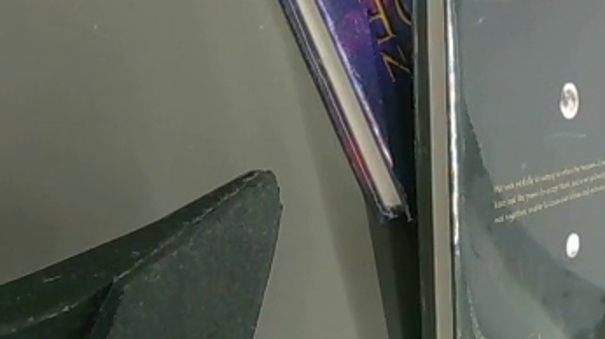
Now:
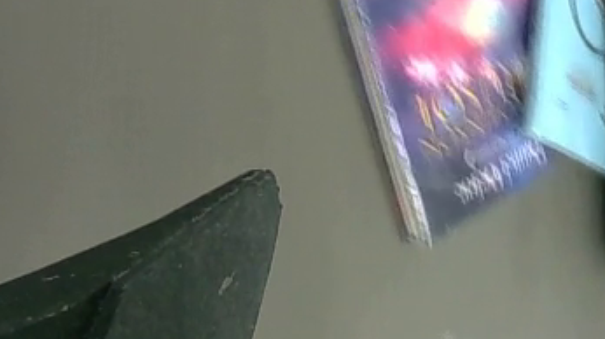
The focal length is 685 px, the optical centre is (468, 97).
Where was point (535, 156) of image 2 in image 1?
hidden
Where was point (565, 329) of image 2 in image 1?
hidden
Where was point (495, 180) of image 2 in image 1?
hidden
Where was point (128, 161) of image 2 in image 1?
out of view
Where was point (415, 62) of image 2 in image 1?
out of view
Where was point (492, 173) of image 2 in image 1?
hidden
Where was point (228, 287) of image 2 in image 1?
on the gripper
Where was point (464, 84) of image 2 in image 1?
out of view
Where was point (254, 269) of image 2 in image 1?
on the gripper
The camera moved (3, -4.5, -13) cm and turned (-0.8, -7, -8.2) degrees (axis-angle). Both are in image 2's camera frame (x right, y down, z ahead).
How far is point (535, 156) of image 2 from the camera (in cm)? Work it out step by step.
In image 1: hidden, so can't triangulate
Estimated depth ≈ 45.3 cm
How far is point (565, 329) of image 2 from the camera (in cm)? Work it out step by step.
In image 1: hidden, so can't triangulate
Estimated depth ≈ 49.1 cm
